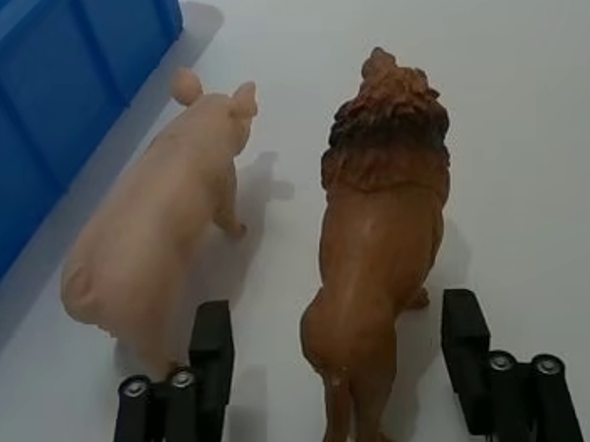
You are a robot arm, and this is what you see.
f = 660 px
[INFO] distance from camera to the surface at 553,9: 28.5 cm
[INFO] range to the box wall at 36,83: 21.7 cm
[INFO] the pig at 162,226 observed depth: 17.8 cm
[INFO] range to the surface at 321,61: 28.1 cm
